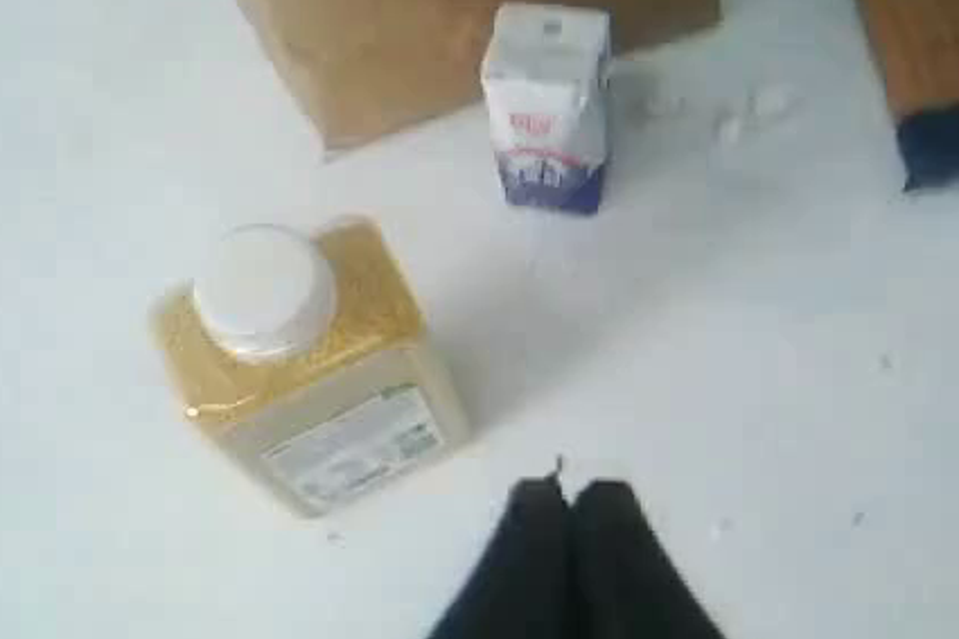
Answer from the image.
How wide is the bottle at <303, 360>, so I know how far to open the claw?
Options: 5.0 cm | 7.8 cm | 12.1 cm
7.8 cm
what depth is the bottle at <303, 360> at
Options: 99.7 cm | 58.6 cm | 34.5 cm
34.5 cm
